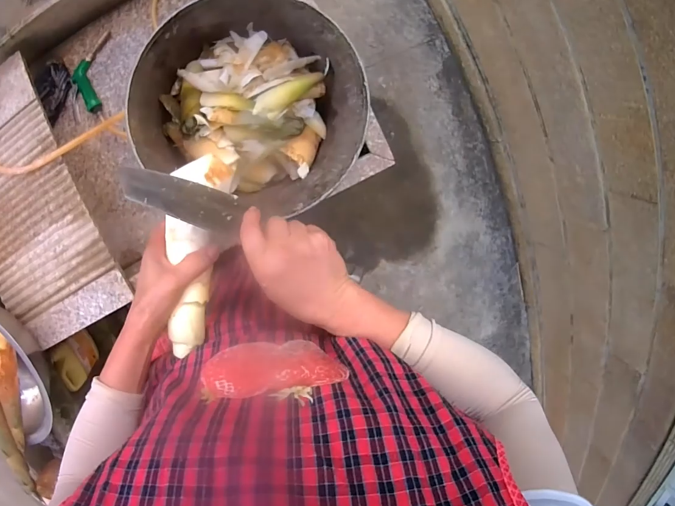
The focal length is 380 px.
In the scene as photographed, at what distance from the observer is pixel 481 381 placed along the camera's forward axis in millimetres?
322

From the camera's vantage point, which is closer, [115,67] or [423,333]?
[423,333]

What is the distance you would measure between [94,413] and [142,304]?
0.425 feet

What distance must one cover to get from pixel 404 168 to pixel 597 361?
110.1 cm

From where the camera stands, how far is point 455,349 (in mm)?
338

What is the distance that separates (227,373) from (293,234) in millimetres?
141

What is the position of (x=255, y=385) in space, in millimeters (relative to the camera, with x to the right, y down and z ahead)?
(-63, 106, 282)

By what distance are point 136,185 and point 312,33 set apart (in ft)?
1.12

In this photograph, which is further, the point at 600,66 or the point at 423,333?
the point at 600,66

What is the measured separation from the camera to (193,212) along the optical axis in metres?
0.32

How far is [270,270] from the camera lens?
32.8 centimetres

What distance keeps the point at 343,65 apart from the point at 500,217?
1.23 meters

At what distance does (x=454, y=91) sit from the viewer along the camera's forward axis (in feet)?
4.21

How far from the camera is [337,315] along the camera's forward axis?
33.6 cm

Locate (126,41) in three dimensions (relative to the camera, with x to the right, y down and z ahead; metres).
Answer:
(-0.432, -0.455, 0.610)

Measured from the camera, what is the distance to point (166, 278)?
0.34 meters

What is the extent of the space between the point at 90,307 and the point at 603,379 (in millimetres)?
1703

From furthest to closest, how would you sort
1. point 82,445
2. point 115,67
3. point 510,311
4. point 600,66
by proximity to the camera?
1. point 510,311
2. point 600,66
3. point 115,67
4. point 82,445

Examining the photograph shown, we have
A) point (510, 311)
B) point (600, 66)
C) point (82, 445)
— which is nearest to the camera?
point (82, 445)

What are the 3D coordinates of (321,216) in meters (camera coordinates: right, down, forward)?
(-0.057, -0.130, 1.337)

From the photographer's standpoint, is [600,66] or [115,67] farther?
[600,66]

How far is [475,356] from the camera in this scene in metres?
0.34

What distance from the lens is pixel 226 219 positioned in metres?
0.34
